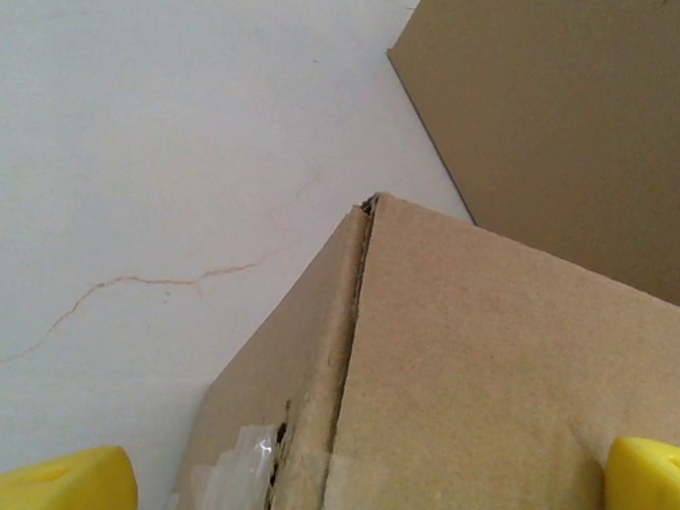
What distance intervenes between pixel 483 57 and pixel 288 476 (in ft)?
0.892

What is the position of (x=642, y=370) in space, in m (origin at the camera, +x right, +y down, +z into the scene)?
(0.062, 0.024, 0.106)

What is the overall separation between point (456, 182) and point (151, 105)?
0.591ft

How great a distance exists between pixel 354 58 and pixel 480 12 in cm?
7.2

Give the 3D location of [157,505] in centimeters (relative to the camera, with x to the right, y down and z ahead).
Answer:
(-6.3, 8.7, 18.1)

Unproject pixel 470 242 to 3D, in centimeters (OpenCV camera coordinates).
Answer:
(2.5, -0.2, 10.3)

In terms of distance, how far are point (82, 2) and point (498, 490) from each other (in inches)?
10.65

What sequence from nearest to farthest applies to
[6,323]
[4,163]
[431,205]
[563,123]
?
[6,323] < [4,163] < [563,123] < [431,205]

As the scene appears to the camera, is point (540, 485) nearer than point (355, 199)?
Yes

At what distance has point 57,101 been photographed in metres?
0.227

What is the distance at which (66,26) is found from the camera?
0.243 metres

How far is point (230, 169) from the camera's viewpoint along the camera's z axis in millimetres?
245

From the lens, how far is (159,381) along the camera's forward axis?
7.80 inches

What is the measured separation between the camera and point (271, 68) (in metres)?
0.279

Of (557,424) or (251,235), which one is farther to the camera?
(251,235)

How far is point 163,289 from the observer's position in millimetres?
212

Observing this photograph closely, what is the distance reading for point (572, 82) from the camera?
24.8 cm

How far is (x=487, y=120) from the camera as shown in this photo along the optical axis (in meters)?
0.298

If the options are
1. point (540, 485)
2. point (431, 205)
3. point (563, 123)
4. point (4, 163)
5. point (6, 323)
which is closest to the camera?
point (540, 485)

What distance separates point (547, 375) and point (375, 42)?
0.266 metres

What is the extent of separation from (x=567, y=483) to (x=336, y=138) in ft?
0.708

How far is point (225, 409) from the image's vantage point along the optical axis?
14.4cm

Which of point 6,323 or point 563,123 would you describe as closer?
point 6,323
